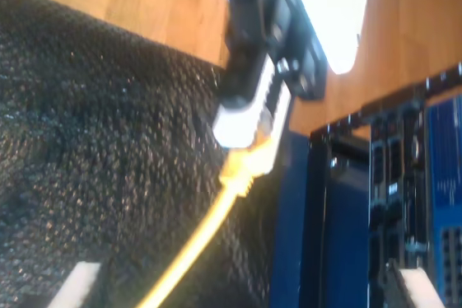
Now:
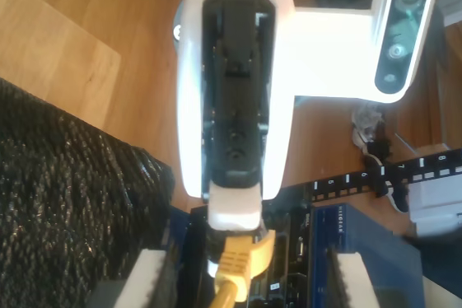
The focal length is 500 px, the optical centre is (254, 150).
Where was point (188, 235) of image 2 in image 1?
[309, 155]
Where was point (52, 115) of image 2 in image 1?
[166, 54]
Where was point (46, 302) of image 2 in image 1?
[185, 214]
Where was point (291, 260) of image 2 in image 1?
[407, 161]
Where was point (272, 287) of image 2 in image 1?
[390, 189]
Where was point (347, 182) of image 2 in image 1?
[461, 74]
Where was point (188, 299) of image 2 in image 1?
[316, 212]
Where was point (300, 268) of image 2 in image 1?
[416, 166]
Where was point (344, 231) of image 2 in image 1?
[460, 125]
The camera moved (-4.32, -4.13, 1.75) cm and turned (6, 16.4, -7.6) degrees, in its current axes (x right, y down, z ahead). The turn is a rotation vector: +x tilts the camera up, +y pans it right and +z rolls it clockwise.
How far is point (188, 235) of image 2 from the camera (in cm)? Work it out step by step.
Match in image 1: (309, 155)
Lens distortion: small
Corrected for the turn = (309, 155) rotated by (-6, -16.4, 7.6) degrees = (160, 206)
Shift in y = 206 − 235 = -29 px
Pixels from centre = 206 − 150 = 56 px
Depth = (focal length × move down − pixels from centre × move ahead) / shift = (500 × (-4.13) − 56 × 1.75) / (-29) = (-2065 − 98) / (-29) = -2163 / (-29) = 74.6 cm
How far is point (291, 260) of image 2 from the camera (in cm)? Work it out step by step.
Match in image 1: (407, 161)
Lens distortion: small
Corrected for the turn = (407, 161) rotated by (-6, -16.4, 7.6) degrees = (254, 222)
Shift in y = 222 − 260 = -38 px
Pixels from centre = 222 − 150 = 72 px
Depth = (focal length × move down − pixels from centre × move ahead) / shift = (500 × (-4.13) − 72 × 1.75) / (-38) = (-2065 − 126) / (-38) = -2191 / (-38) = 57.7 cm
